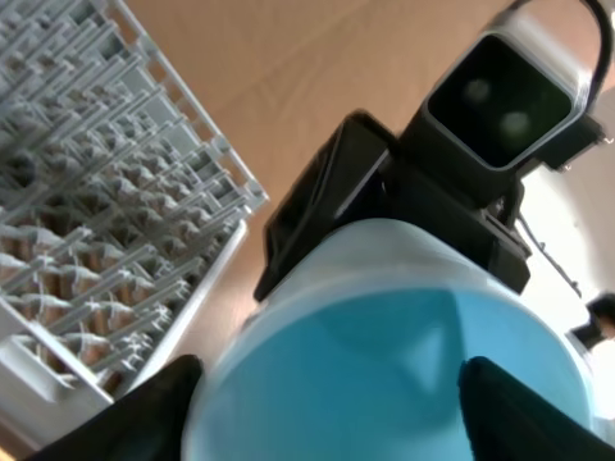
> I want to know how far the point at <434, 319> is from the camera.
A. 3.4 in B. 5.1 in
A
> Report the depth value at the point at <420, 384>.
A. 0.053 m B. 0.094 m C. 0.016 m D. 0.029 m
B
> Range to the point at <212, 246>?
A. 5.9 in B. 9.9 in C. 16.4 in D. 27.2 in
D
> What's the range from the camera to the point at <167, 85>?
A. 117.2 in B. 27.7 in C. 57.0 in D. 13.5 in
B
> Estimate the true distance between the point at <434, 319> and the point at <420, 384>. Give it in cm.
1.8 cm
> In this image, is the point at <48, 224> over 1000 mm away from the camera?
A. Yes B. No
B
